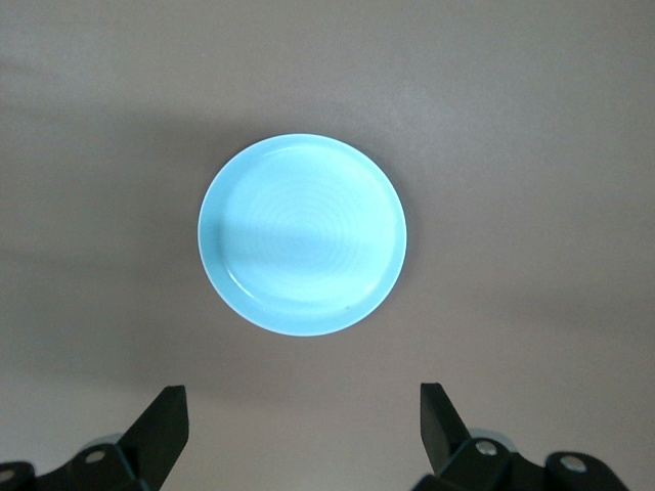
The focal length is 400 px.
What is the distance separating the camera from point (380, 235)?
36.6cm

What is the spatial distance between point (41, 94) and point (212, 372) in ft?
0.993

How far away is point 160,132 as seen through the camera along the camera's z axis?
348 mm

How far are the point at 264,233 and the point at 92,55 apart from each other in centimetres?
20.8

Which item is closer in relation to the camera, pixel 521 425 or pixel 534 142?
pixel 534 142

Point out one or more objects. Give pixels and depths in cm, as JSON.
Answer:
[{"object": "plate", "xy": [303, 234], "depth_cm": 37.0}]

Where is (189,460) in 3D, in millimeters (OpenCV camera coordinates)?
(-159, 243, 445)

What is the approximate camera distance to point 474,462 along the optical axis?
98mm

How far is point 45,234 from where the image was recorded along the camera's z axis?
37.6 centimetres

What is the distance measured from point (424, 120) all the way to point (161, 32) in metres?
0.232

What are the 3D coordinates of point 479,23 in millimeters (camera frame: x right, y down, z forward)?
(122, -183, 319)

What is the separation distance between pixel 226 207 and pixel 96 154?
12.5cm

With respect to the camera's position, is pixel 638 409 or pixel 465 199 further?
pixel 638 409

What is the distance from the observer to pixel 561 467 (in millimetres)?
94

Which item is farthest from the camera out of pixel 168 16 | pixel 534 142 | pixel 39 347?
pixel 39 347

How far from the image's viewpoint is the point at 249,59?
0.331 meters

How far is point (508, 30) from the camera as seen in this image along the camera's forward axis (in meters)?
0.320

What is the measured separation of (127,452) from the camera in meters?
0.112
